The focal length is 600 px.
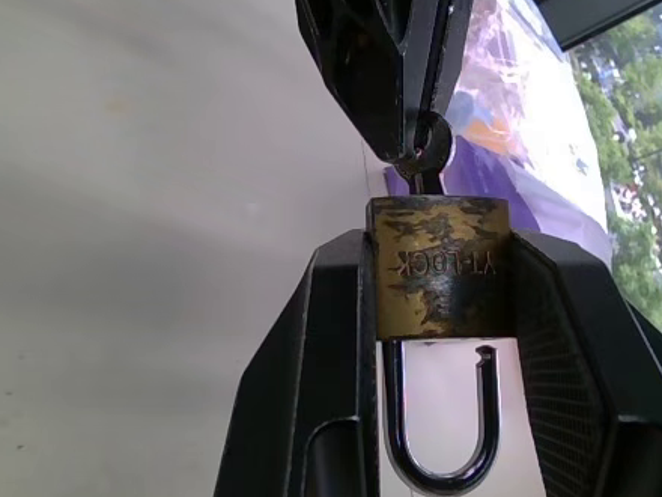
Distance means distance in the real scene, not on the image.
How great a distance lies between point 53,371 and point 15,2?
147mm

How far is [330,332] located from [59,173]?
183 millimetres

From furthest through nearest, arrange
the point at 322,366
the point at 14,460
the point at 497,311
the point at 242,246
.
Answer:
the point at 242,246, the point at 14,460, the point at 497,311, the point at 322,366

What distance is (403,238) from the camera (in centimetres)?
9.7

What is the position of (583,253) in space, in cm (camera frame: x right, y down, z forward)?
(3.7, 0.1, 8.6)

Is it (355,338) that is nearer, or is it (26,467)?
(355,338)

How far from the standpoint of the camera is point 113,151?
0.792 feet

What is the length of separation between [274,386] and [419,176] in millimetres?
58

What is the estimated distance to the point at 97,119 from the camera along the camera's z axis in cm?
24.1

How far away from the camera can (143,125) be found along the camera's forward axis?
25.9 centimetres

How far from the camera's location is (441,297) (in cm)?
9.4

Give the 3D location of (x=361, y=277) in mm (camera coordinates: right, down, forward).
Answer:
(4, 4, 83)

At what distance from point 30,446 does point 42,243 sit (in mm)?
66

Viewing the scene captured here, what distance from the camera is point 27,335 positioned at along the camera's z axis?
0.189 metres

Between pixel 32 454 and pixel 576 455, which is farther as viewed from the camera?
pixel 32 454

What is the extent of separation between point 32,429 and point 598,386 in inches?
6.72

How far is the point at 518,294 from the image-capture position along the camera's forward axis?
3.66 inches

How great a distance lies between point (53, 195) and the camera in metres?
0.214

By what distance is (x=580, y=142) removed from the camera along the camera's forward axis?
358mm

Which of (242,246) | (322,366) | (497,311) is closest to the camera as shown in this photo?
(322,366)

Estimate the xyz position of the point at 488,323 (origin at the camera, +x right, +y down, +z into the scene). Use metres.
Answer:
(0.025, 0.012, 0.093)

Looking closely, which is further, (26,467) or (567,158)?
(567,158)

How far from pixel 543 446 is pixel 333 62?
72mm
